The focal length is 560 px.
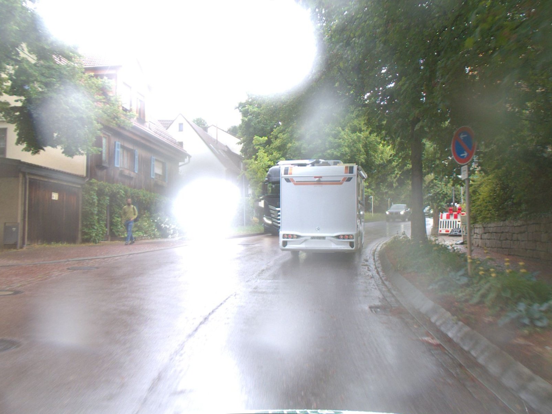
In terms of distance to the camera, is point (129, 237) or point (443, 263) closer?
point (443, 263)

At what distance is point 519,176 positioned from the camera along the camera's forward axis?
1129 centimetres

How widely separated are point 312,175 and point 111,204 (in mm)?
13490

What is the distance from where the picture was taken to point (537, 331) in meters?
5.71

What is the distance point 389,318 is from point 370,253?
1037cm

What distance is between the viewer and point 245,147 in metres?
52.7

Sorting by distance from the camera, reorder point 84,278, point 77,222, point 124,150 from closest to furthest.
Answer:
1. point 84,278
2. point 77,222
3. point 124,150

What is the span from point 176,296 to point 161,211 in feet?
74.4

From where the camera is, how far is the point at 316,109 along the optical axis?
57.9ft

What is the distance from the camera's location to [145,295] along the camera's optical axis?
31.7ft

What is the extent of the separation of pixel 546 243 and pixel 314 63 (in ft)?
26.6

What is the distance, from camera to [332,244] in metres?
15.4

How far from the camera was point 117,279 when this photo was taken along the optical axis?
1188 centimetres

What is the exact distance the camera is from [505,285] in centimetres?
731

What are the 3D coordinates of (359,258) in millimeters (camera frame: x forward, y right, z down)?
(15461, 2305, 1357)

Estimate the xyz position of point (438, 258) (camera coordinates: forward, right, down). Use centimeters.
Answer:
(1069, 310, 94)

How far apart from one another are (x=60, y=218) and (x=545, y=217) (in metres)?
17.0

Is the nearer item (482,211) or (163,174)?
(482,211)

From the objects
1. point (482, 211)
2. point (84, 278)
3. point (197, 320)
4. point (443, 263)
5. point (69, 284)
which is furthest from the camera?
point (482, 211)

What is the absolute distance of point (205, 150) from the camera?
47.9 m

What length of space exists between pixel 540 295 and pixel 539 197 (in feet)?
34.1

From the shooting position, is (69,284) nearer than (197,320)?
No

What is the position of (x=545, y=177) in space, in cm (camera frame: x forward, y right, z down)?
(1418, 684, -71)
